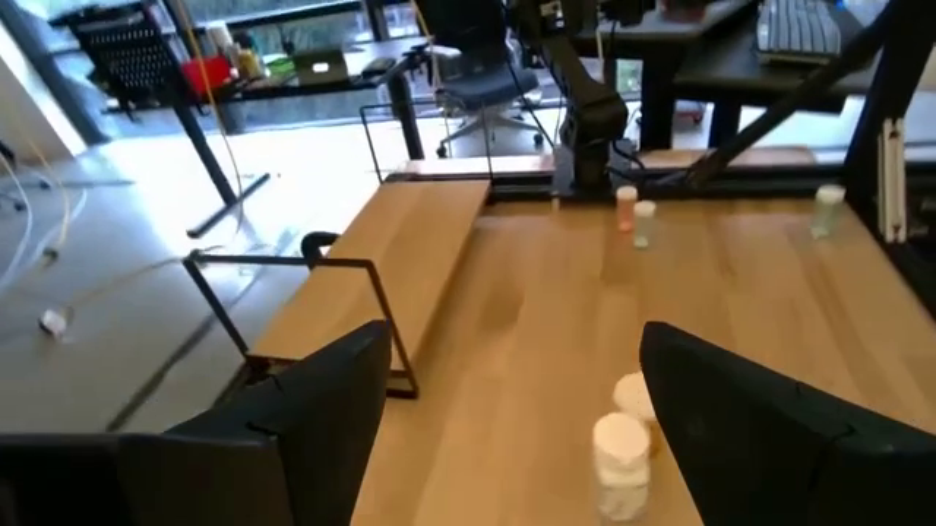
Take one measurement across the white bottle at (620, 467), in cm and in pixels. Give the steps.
Real size ≈ 3.6 cm
Edges: (595, 467), (648, 467)
Size in pixels = 648 − 595 = 53 px
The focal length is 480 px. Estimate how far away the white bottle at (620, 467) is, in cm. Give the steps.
Depth = focal length × real size / size in pixels = 480 × 3.6 / 53 = 32.6 cm
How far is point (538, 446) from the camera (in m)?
0.435
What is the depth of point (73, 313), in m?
2.246
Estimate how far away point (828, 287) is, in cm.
53.4
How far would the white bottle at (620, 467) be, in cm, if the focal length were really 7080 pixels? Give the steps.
Depth = focal length × real size / size in pixels = 7080 × 3.6 / 53 = 480.9 cm
